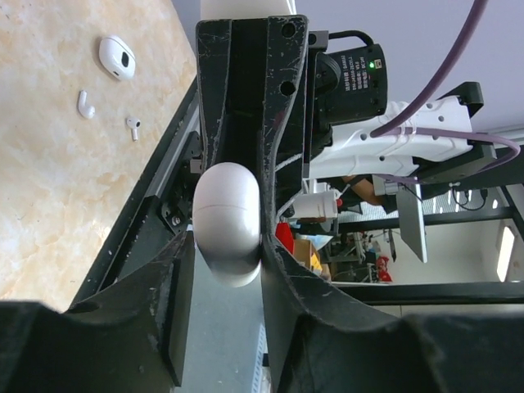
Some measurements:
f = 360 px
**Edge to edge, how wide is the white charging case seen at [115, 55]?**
About 2.1 inches

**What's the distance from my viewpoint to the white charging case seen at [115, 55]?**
About 16.6 inches

